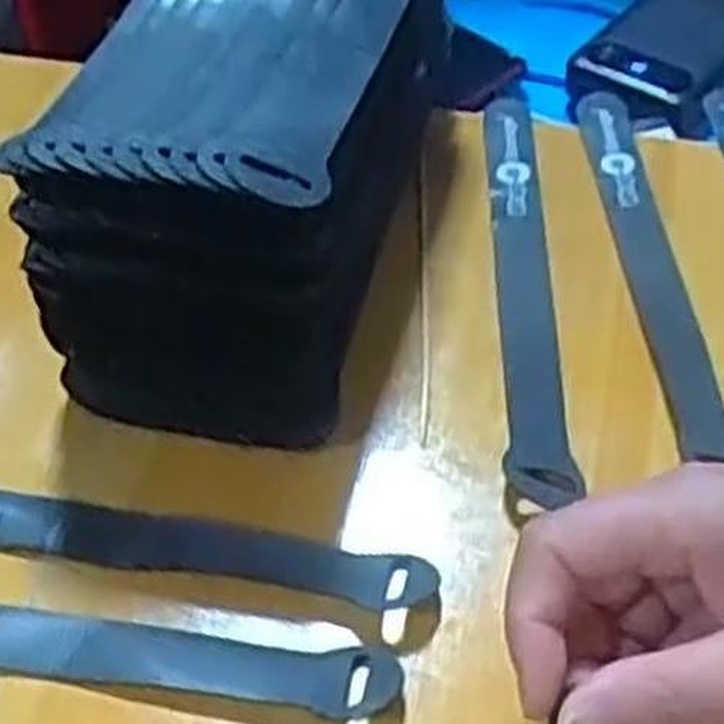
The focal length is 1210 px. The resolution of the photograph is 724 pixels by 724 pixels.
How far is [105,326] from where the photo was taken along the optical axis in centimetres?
36.4

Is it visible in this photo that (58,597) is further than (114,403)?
No

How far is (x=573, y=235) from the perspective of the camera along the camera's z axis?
1.596ft

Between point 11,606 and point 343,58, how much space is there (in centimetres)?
19.0

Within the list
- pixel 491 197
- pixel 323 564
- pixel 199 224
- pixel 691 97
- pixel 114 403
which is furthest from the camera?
pixel 691 97

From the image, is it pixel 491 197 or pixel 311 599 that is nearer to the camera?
pixel 311 599

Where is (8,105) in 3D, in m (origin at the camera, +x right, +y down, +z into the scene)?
(-0.162, -0.118, 0.551)

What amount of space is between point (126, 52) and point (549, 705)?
0.733 ft

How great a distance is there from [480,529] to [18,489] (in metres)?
0.152

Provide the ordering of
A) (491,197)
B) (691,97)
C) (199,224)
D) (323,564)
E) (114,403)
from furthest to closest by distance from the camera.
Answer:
(691,97) → (491,197) → (114,403) → (323,564) → (199,224)

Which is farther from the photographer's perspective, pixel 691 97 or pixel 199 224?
pixel 691 97

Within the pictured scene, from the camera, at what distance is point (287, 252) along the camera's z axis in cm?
31.5

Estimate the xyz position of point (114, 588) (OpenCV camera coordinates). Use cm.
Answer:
(-7.3, 6.6, 35.5)

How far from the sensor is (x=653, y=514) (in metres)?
0.286

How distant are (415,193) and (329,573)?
0.160 m

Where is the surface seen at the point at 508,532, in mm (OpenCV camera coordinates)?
(44, 51, 365)

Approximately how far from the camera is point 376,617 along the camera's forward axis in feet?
1.116

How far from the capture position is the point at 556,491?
14.39 inches

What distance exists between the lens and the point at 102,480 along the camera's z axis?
0.402 metres

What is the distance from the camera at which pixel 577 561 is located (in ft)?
0.961

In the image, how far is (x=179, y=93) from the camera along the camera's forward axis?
345mm

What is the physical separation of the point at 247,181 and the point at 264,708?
14.0 cm

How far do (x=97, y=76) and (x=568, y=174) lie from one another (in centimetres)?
20.9
